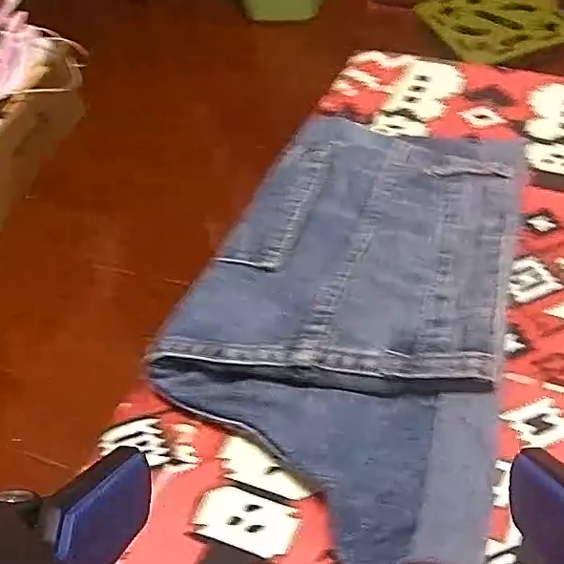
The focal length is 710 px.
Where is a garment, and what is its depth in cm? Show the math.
Pixel: (341, 333)
Opposite edges: (165, 327), (500, 360)
Span in pixels = sqrt((500 - 165)^2 + (360 - 327)^2) = 337 px
Real span ≈ 19.0 cm
Depth = focal length * real span / span in pixels = 710 * 19.0 / 337 = 40.0 cm
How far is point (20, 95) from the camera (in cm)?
133.7
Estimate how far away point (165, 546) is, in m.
0.35
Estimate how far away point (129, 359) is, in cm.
111.4
